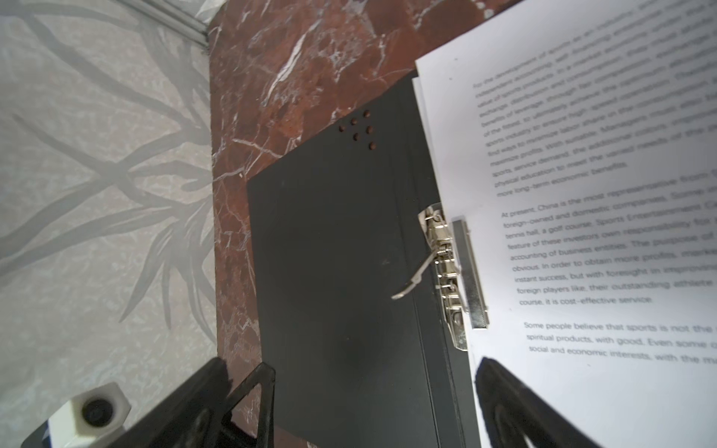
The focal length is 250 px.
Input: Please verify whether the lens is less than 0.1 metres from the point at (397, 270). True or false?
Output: false
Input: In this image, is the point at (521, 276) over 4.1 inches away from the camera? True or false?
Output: true
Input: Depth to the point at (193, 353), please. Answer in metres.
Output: about 0.480 metres
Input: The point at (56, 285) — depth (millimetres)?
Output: about 359 millimetres
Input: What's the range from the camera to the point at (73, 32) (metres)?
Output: about 0.391 metres
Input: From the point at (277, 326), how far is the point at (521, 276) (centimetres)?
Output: about 27.0 centimetres
